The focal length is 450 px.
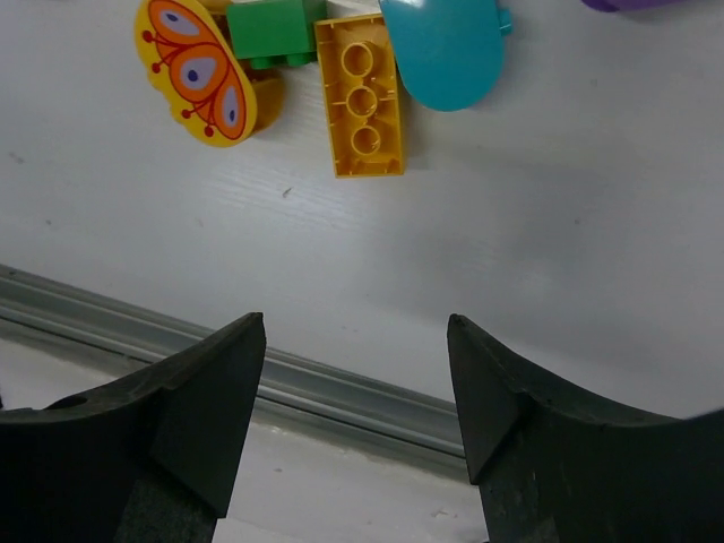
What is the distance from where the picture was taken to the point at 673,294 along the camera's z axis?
0.726ft

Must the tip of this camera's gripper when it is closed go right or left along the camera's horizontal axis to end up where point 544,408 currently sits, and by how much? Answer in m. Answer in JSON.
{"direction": "right", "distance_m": 0.034}

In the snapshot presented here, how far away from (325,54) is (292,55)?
1.3 cm

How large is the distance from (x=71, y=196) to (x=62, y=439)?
0.849 ft

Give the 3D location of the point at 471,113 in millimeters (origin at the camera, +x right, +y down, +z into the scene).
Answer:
(45, -70, 199)

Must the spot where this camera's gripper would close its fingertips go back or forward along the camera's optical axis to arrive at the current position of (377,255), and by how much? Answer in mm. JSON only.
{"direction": "forward", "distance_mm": 94}

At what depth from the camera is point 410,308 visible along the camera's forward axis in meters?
0.255

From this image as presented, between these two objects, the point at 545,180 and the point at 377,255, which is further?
the point at 377,255

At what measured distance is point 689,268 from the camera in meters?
0.214

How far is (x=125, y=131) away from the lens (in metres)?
0.235

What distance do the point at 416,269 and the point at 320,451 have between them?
0.167 m

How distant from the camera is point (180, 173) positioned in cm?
24.1

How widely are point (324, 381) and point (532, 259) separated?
0.532 feet

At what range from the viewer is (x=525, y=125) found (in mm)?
197

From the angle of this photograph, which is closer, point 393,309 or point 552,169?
point 552,169

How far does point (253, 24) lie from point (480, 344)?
0.145 metres

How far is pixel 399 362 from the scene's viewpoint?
27.6 cm

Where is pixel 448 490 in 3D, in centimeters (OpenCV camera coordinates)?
(5.5, 15.8, 31.5)

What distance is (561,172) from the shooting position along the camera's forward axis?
20.4 cm

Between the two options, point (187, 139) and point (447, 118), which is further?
point (187, 139)

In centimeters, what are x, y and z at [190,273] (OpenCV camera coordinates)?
(-11.2, 0.3, 27.3)

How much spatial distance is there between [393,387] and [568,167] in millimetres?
172

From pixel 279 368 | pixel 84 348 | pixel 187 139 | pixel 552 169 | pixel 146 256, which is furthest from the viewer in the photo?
pixel 84 348

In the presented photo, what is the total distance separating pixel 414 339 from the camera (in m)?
0.265

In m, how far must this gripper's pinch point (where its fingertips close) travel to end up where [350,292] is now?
0.109

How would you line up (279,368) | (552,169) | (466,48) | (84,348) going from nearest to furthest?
(466,48), (552,169), (279,368), (84,348)

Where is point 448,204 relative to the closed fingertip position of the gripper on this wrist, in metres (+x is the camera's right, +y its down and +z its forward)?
(0.044, -0.051, 0.072)
